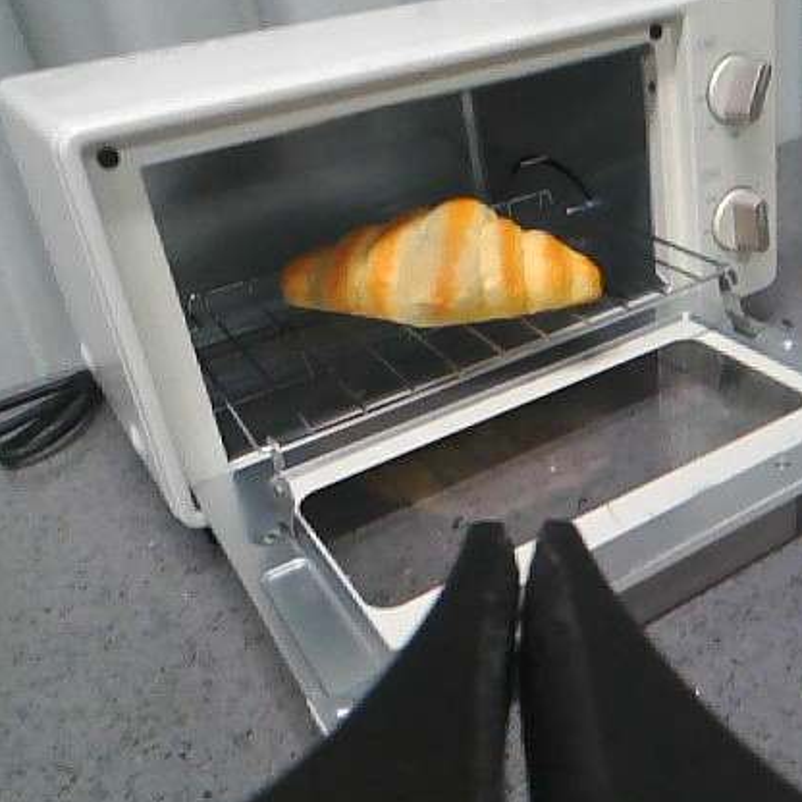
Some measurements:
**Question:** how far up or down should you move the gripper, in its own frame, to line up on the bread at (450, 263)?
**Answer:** down by 2.1 in

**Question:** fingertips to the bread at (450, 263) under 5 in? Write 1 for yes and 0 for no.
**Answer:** 0

